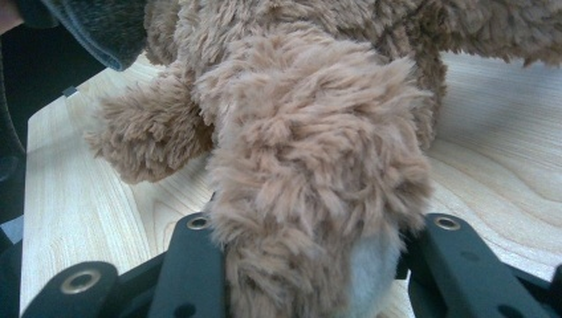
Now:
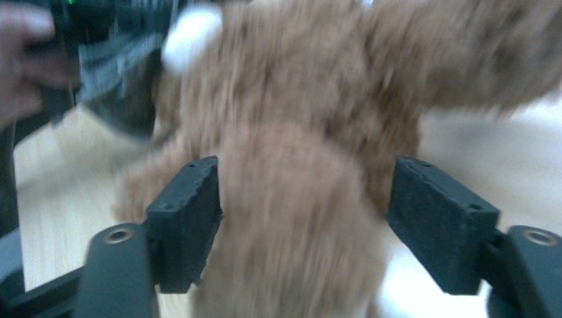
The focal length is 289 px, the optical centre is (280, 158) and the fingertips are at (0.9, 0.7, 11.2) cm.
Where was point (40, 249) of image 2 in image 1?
[40, 211]
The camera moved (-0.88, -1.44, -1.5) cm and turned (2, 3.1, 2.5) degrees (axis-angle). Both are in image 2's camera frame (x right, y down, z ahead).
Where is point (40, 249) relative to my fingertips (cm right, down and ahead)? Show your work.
In image 1: (40, 211)
Lens distortion: small
With the camera's turn undone = (40, 211) rotated by (-2, -3.1, -2.5) degrees = (13, 236)
Parallax in x = 13 - 40 = -27 px
Pixels from centre = 13 - 280 = -267 px
Depth = (focal length * move right - pixels from centre * move ahead) / parallax = (289 * (-0.88) - (-267) * (-1.5)) / (-27) = (-254.32 - 400.5) / (-27) = -654.82 / (-27) = 24.3 cm
Right of the camera: about -20.4 cm
Down from the camera: about 7.7 cm
Offset = (right, down, depth) - fingertips = (-20.4, 7.7, 24.3) - (0.9, 0.7, 11.2) = (-21.3, 7.0, 13.1) cm
Between the fingers? no
